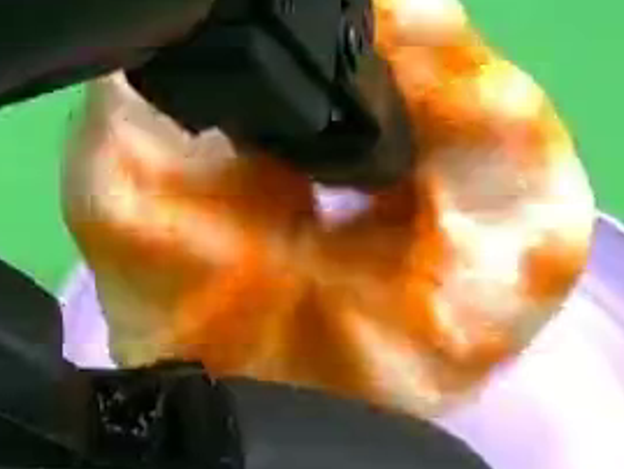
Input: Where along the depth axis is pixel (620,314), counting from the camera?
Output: 29.3 cm
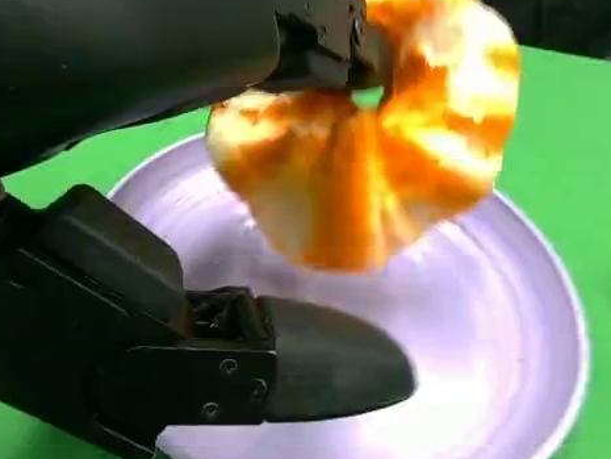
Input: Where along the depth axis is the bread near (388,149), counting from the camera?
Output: 14.7 cm
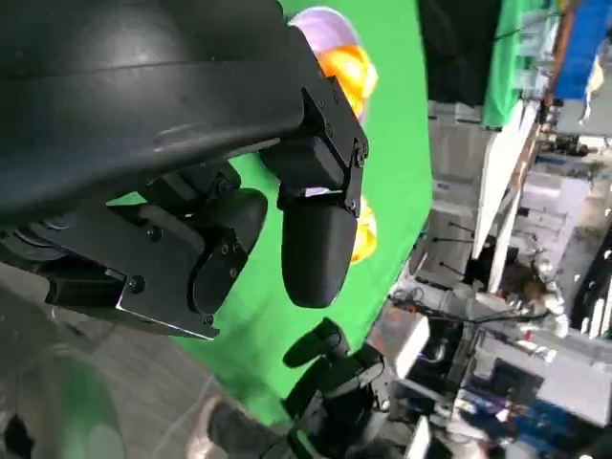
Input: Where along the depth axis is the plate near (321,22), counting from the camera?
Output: 39.3 cm
